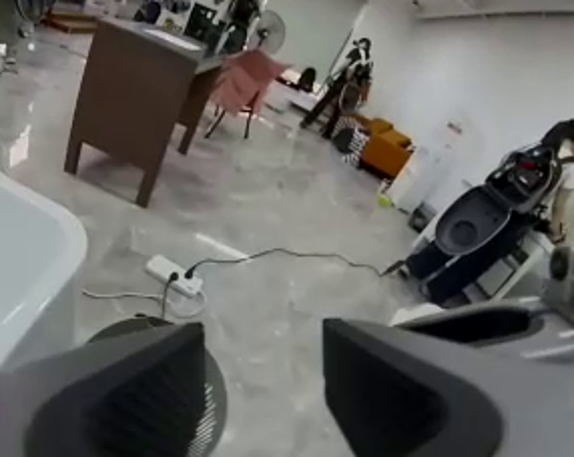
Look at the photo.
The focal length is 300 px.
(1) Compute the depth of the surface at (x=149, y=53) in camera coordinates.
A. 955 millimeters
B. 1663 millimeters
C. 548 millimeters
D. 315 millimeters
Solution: A
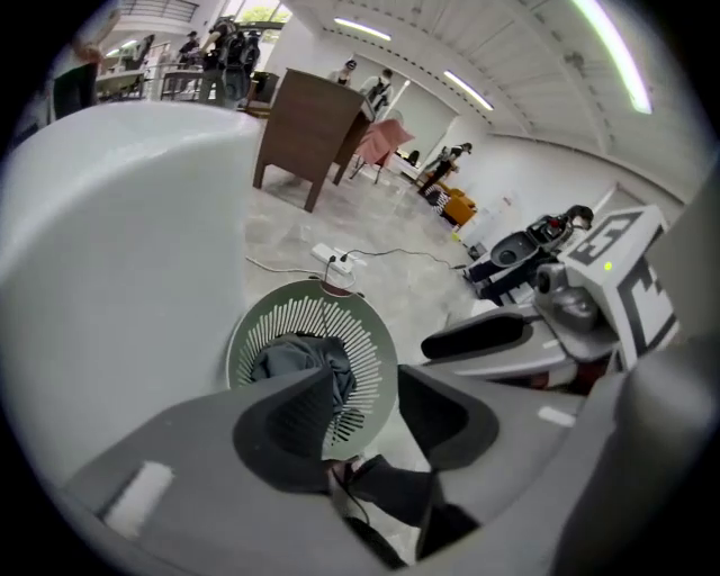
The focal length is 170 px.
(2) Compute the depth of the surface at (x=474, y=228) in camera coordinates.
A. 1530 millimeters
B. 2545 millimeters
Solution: B
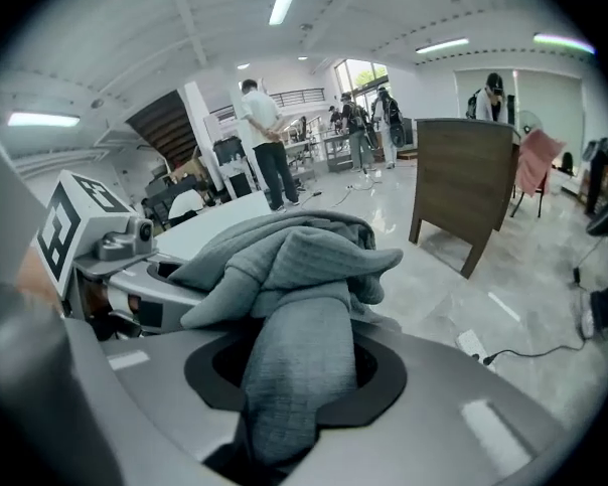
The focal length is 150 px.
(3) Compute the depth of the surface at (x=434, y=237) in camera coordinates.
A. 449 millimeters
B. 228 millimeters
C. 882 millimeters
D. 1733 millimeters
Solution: C
